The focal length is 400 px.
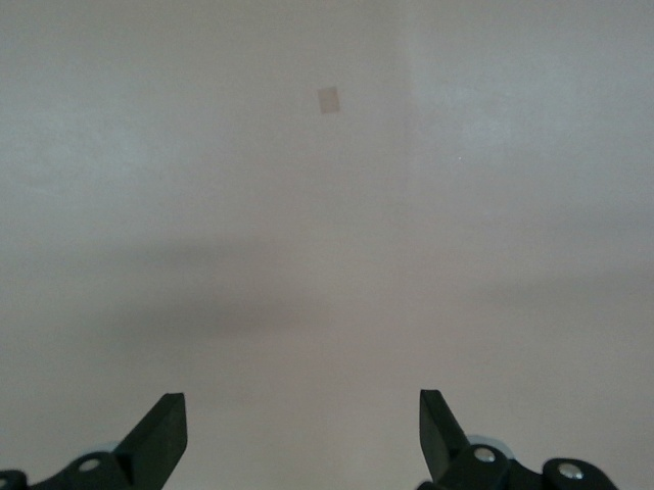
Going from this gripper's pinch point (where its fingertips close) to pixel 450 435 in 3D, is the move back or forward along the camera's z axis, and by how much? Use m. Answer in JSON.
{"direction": "back", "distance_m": 0.048}

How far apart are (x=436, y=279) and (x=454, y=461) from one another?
1.421 ft

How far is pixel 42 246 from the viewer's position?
0.519 metres

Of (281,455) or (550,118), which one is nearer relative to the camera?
(550,118)

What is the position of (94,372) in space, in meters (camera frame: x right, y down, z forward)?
(-0.335, 0.175, 0.558)

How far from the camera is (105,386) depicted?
563 millimetres

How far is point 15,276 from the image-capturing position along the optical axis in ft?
1.733

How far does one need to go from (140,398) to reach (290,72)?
492mm

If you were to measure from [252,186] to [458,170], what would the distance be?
0.258m

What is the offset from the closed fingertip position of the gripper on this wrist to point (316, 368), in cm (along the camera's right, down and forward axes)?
(-0.9, 10.4, 39.0)

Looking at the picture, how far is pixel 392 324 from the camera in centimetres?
53.8

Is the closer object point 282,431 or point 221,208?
point 221,208

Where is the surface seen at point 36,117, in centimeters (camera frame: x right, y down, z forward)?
(-36.3, -16.2, 48.4)

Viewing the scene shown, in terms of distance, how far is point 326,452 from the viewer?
0.584 m

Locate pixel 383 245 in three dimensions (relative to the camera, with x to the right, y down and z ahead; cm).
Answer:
(6.9, -0.5, 51.5)

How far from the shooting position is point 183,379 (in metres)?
0.559

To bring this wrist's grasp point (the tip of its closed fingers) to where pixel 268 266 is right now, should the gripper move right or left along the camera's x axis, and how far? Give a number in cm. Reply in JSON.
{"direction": "left", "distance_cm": 7.1}

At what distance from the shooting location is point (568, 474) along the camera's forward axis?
0.306 ft

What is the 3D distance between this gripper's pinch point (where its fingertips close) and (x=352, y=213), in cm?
36.1

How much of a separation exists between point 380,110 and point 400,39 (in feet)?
0.271

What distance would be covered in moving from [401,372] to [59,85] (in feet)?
1.874

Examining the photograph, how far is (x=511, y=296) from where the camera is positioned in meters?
0.527

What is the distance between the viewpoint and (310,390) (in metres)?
0.562

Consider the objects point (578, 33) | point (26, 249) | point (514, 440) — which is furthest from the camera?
point (514, 440)

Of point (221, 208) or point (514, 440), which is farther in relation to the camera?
point (514, 440)

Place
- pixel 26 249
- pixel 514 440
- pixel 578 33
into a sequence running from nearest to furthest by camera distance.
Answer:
pixel 578 33
pixel 26 249
pixel 514 440

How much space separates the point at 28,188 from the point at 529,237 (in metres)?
0.648
